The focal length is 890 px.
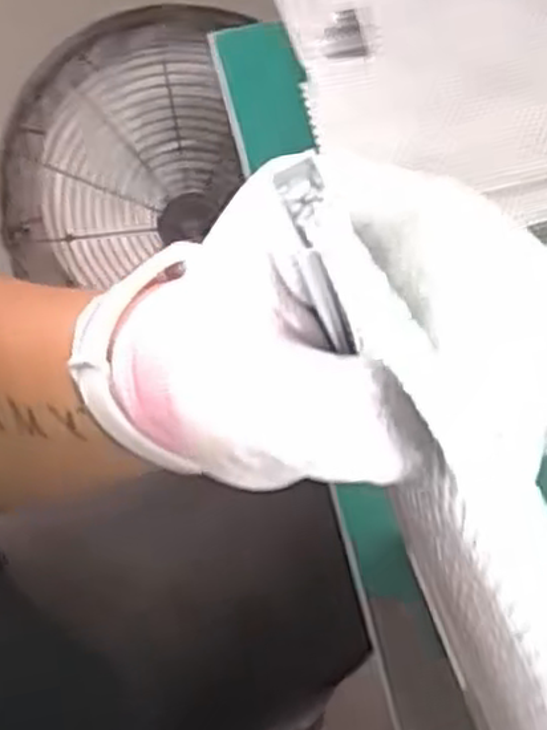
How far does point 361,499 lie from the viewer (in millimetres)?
439

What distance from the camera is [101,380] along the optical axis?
0.891ft

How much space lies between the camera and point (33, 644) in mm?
303

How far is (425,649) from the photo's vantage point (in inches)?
16.87

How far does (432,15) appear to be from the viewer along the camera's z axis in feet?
1.657

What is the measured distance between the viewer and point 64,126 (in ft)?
3.409

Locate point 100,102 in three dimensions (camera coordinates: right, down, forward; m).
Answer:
(-0.186, -0.291, 1.046)

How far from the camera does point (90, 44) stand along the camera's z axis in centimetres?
104.7

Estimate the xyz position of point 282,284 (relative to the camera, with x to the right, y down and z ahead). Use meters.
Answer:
(0.003, -0.017, 0.192)

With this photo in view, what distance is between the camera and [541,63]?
48.0cm

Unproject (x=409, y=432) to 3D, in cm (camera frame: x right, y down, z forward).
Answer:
(2.4, 1.2, 15.3)

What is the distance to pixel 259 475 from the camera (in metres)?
0.203
